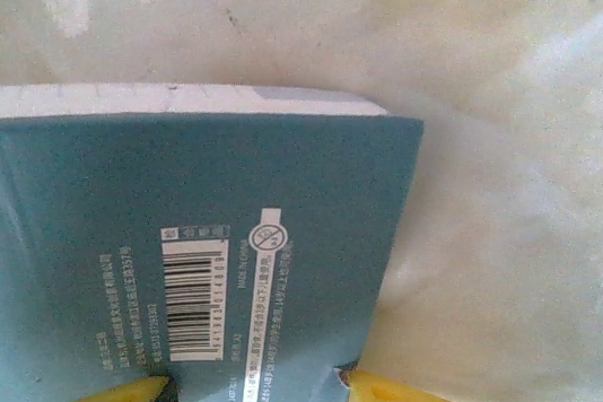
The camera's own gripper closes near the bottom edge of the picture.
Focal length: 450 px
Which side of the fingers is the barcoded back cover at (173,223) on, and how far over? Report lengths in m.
left: 0.012
